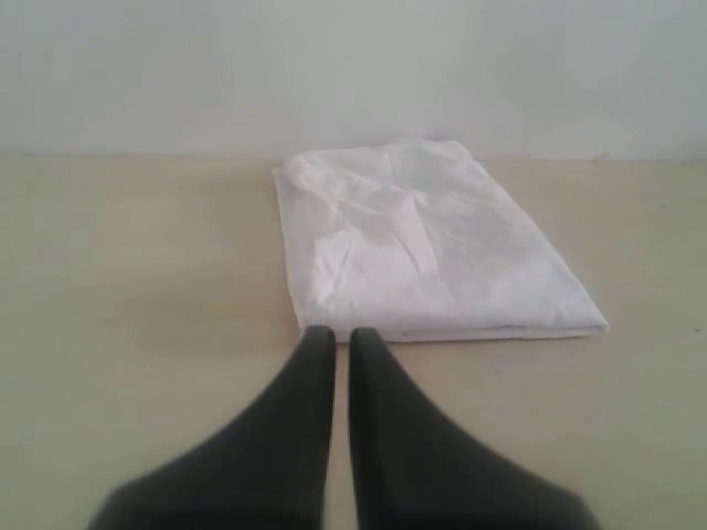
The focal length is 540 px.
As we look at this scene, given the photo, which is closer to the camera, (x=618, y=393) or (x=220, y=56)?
(x=618, y=393)

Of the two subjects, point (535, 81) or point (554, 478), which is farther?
point (535, 81)

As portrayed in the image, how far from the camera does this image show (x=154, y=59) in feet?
1.947

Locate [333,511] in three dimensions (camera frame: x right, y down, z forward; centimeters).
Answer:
(-1.0, 14.4, 29.2)

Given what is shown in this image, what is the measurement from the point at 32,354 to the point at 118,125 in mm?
336

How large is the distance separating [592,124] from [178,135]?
19.69 inches

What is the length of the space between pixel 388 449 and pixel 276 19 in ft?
1.890

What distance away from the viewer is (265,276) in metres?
0.470

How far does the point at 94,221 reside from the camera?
546 mm

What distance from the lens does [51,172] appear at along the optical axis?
0.637m

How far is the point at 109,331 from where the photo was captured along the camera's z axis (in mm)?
409

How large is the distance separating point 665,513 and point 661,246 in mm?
308

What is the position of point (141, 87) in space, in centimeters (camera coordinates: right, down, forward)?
(-23.4, -17.1, 61.3)

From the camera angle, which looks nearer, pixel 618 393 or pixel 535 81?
pixel 618 393

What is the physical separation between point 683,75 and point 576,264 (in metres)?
0.305

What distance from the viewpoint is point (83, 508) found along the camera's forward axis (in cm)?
29.0

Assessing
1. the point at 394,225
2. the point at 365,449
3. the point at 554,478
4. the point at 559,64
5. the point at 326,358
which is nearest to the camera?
the point at 365,449

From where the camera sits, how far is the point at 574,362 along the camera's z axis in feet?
1.290

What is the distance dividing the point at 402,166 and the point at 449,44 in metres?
0.142

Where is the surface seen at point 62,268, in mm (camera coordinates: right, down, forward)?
(-250, 24, 475)

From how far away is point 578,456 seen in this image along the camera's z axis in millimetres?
326

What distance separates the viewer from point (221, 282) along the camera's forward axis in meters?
0.463

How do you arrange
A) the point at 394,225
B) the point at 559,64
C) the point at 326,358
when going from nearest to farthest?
1. the point at 326,358
2. the point at 394,225
3. the point at 559,64
